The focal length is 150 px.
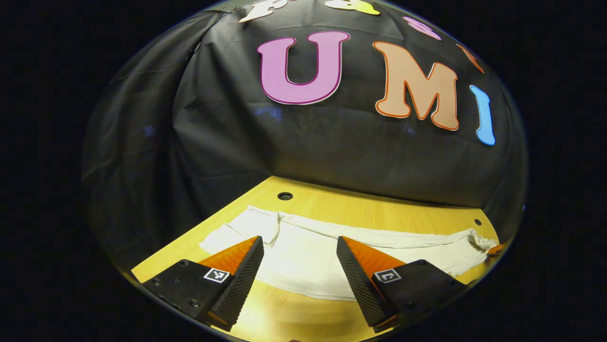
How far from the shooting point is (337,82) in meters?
0.342

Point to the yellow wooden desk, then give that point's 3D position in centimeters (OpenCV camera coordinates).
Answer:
(380, 213), at (24.2, 14.2, 42.5)

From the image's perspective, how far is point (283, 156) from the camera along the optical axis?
55.0 cm

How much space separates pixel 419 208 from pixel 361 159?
12.49 inches

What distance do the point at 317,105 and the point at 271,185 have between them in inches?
15.03

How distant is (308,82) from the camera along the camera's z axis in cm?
36.5

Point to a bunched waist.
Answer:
(476, 237)

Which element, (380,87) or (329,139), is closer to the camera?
(380,87)

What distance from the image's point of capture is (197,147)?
52.8 centimetres

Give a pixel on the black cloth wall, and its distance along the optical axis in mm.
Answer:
[332, 152], 475 mm

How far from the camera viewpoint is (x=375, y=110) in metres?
0.356

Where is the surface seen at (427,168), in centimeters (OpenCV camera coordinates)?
(41.1, -2.1, 38.2)

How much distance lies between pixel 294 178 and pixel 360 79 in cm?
46.4

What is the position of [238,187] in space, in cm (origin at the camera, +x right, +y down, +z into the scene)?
(-29.3, 6.6, 63.7)

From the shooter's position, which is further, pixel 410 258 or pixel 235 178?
pixel 235 178

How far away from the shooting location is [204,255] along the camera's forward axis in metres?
0.241

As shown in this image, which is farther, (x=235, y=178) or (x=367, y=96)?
(x=235, y=178)

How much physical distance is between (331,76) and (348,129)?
7.33 inches

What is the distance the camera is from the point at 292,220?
0.378m

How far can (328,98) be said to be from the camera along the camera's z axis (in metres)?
0.380
